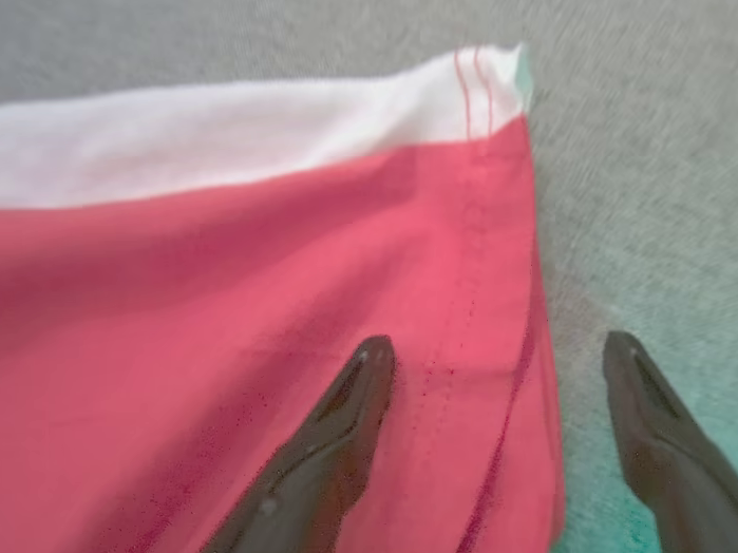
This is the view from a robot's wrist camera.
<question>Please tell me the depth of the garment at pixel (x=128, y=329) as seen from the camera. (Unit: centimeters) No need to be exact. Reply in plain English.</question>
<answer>The camera is separated from the garment at pixel (x=128, y=329) by 13 centimetres.</answer>
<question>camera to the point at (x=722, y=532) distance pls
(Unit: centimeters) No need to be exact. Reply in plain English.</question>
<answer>The point at (x=722, y=532) sits 5 centimetres from the camera.</answer>
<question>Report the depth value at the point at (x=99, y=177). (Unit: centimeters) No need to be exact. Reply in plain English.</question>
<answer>Looking through the camera, the point at (x=99, y=177) is about 14 centimetres away.</answer>
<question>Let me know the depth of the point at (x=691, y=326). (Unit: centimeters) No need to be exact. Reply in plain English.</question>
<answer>The depth of the point at (x=691, y=326) is 9 centimetres.</answer>
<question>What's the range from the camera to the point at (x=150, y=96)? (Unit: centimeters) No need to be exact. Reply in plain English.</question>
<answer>From where the picture was taken, the point at (x=150, y=96) is about 15 centimetres away.</answer>
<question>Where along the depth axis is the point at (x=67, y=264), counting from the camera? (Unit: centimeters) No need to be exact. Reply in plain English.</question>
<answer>Judging by eye, the point at (x=67, y=264) is 13 centimetres from the camera.</answer>
